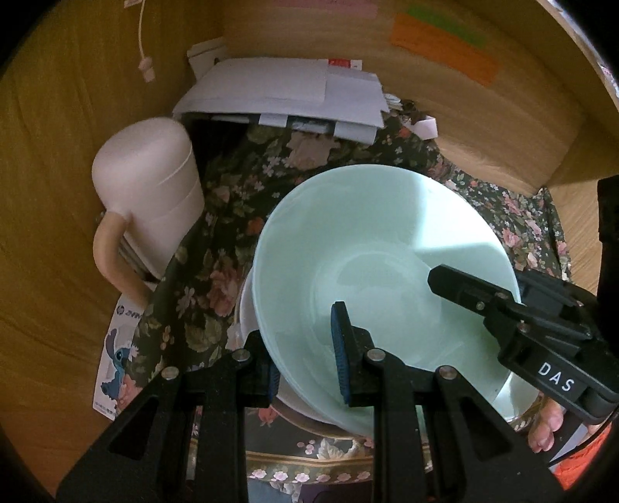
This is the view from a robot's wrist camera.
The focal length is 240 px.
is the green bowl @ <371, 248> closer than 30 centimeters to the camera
Yep
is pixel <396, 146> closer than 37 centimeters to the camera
Yep
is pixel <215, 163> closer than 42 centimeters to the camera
Yep
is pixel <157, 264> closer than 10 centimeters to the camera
Nope
